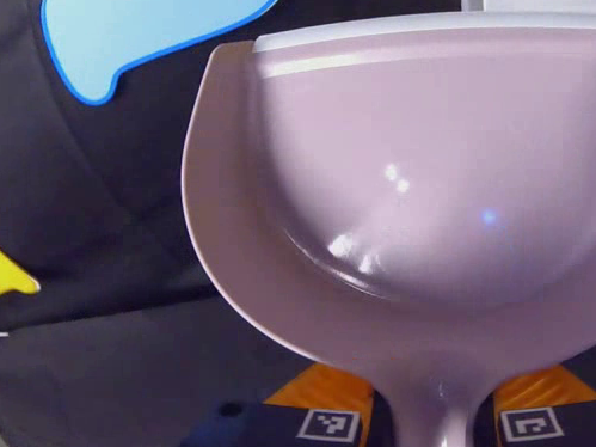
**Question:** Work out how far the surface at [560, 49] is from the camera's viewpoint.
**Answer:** 0.100 metres

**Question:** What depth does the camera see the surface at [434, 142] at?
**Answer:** 0.128 metres

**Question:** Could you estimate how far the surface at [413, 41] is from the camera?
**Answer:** 0.122 metres

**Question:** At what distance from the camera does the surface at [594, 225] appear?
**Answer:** 0.106 metres

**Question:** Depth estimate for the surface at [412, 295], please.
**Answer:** 0.137 metres

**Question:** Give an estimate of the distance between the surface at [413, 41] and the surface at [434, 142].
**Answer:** 0.045 metres

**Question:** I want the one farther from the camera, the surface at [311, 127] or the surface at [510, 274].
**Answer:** the surface at [311, 127]

